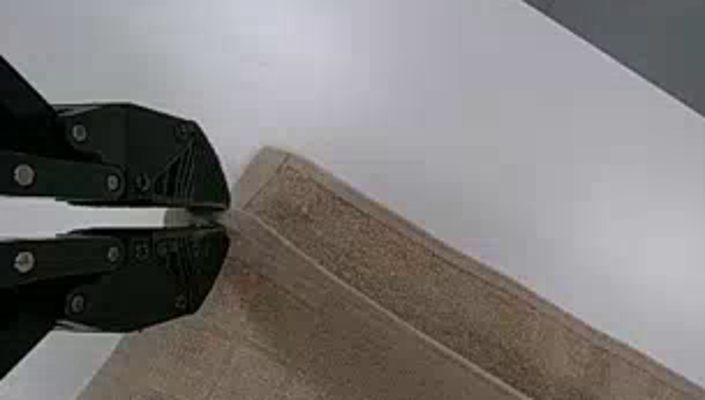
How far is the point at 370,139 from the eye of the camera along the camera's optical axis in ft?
0.963

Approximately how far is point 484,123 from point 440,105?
3.0 cm

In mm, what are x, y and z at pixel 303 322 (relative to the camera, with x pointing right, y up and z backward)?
(-23, -61, -248)

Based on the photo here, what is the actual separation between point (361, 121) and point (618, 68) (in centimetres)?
20.0

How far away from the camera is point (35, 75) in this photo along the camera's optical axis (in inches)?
10.72

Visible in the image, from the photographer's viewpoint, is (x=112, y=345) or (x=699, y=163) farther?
(x=699, y=163)

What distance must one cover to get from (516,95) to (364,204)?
13.2 centimetres

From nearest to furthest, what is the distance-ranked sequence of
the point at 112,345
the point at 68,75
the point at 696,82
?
the point at 112,345 → the point at 68,75 → the point at 696,82

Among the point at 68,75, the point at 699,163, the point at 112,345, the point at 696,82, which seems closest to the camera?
the point at 112,345

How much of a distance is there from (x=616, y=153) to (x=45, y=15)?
34.9 cm

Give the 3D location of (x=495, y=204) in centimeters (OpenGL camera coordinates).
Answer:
(8.6, -0.3, -29.4)

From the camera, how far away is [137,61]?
0.285m

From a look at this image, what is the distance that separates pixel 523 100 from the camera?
1.060 ft

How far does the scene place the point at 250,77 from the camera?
293 mm

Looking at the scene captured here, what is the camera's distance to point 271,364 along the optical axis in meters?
0.241

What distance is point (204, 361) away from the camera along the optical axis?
0.237m

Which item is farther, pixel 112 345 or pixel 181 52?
pixel 181 52

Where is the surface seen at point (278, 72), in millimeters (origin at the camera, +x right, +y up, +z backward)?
(-42, 73, -298)

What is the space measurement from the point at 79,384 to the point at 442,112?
237 millimetres

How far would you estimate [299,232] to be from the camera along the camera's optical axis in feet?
0.873

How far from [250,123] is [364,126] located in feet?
0.209

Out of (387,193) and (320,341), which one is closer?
(320,341)

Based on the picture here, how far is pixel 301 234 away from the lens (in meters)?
0.266
